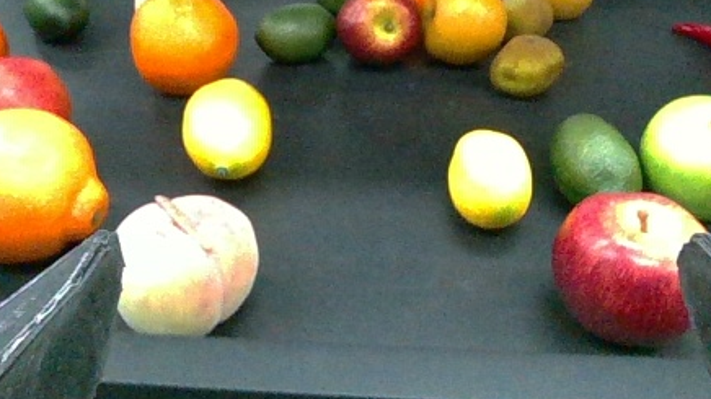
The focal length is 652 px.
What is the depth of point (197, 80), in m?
0.590
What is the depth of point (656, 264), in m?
0.319
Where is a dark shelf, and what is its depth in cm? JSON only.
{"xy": [342, 141], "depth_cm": 54.7}
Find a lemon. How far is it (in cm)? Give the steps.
Position in the image: (490, 178)
Endpoints: (490, 129), (490, 230)
Apparent size = 230 − 129 = 101 px
Actual size ≈ 7.1 cm
Distance = focal length × actual size / apparent size = 652 × 7.1 / 101 = 45.8 cm
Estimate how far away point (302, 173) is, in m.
0.507
